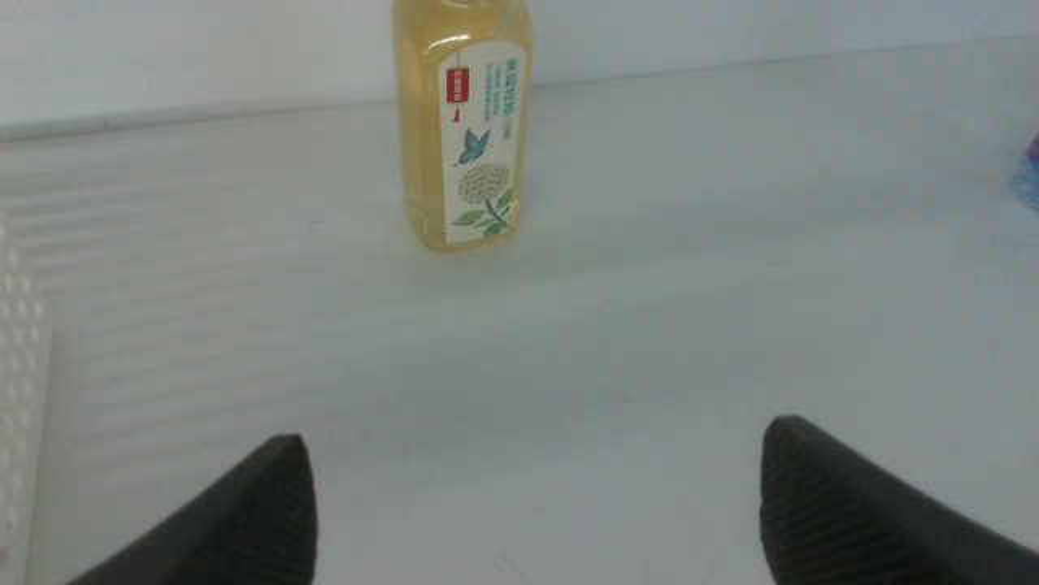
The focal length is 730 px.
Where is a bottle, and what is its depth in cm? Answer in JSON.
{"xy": [463, 39], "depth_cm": 31.8}
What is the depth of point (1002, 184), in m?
0.495
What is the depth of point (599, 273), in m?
0.414
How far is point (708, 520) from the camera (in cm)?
31.2
